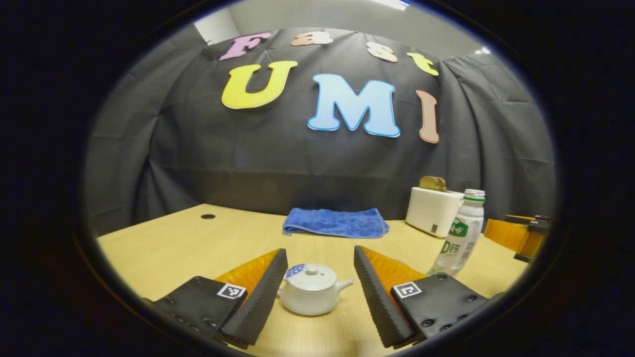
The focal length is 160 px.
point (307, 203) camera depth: 624mm
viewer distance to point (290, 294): 137mm
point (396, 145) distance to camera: 571mm
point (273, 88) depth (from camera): 558mm
